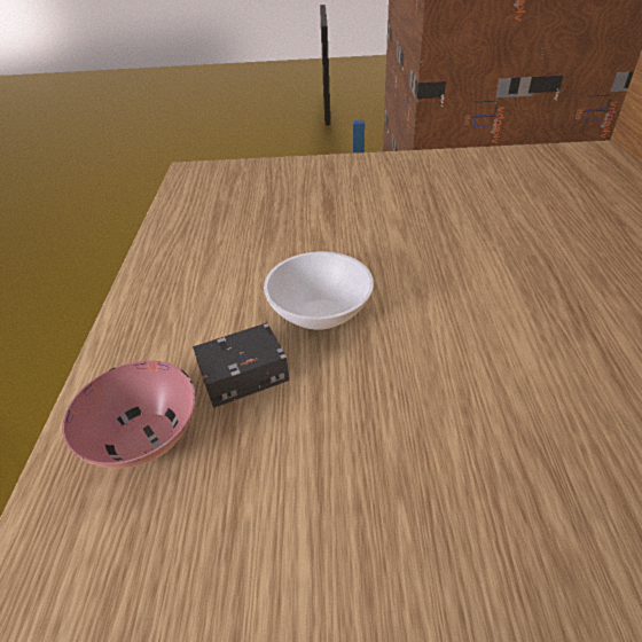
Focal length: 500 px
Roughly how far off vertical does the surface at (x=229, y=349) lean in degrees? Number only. 90
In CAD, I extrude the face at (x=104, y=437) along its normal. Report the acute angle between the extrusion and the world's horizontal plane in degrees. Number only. 41
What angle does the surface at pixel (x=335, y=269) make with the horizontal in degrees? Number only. 57
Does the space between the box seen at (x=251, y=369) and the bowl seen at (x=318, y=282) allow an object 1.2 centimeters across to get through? Yes
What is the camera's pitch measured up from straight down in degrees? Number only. 48
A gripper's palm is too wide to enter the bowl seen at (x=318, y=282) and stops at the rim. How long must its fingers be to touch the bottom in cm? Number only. 5.4
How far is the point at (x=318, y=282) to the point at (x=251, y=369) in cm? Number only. 20.1
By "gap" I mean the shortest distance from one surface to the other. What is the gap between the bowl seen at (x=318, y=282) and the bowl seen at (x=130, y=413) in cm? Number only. 14.0
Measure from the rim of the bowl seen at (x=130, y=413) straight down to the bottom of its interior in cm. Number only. 5.3
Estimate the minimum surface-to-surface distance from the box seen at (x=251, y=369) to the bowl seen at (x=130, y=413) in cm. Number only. 1.6
